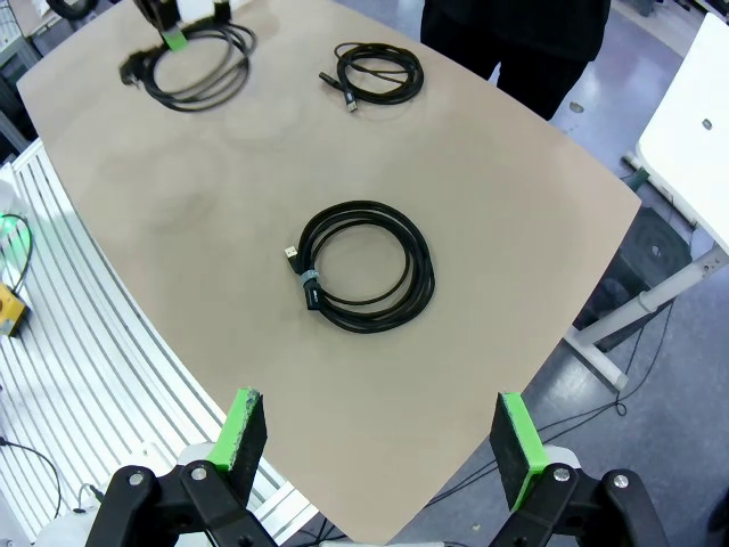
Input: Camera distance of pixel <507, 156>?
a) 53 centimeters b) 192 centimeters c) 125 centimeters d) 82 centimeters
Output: a
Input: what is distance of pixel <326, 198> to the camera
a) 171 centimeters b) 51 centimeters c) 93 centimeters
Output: b
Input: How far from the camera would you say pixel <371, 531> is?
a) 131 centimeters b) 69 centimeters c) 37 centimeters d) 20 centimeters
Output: c
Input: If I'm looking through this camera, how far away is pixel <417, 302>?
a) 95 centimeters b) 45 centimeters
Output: b
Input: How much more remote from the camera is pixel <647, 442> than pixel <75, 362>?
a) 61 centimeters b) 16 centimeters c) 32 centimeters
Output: a
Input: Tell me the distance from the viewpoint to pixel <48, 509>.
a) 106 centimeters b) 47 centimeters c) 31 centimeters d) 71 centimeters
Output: b
